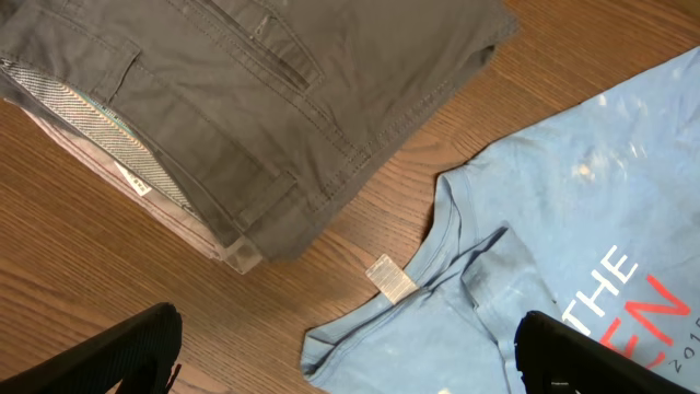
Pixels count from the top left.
Q: in my own camera frame should I move up or down so I'm pointing straight at the fabric at pixel (270, 93)
Format: JSON
A: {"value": "up"}
Q: What's the lateral misalignment of the fabric at pixel (270, 93) relative to the jaws, in inches? A rough figure will do. Format: JSON Positive means right.
A: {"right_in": -2}
Q: How far across, left or right, is the blue cloth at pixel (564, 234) from the jaws, in inches? A rough figure will do. Format: JSON Positive means right.
A: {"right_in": 8}
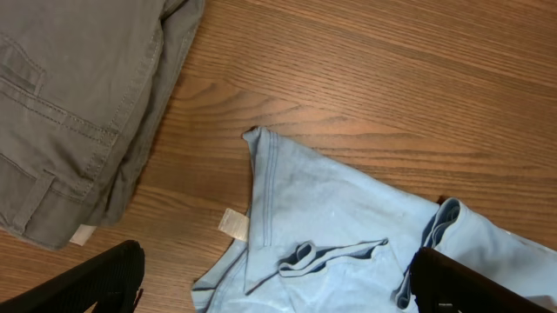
Q: in my own camera frame should I move up or down so I'm pointing straight at the fabric at pixel (93, 52)
Format: JSON
A: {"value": "up"}
Q: What's the lateral misalignment of the fabric at pixel (93, 52) relative to the jaws, in inches? A rough figure will do. Format: JSON Count right as positive.
A: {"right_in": -5}
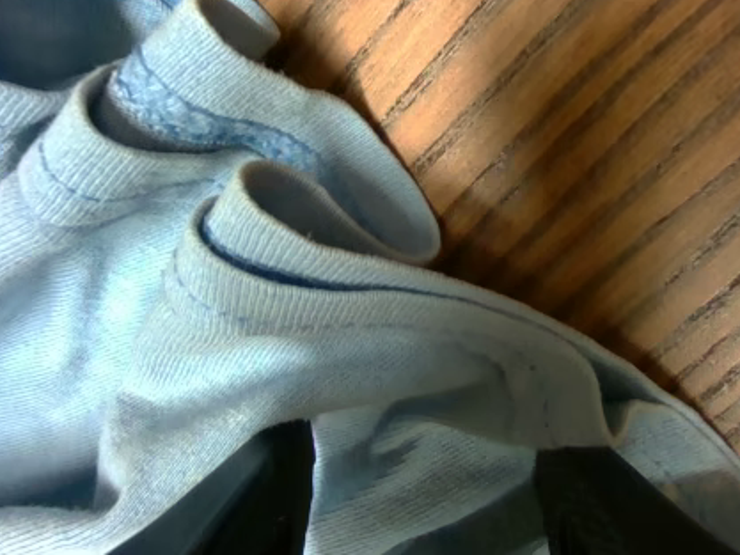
Q: in my own camera frame should I move up or down so I'm pointing straight at the fabric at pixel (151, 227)
Format: JSON
A: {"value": "up"}
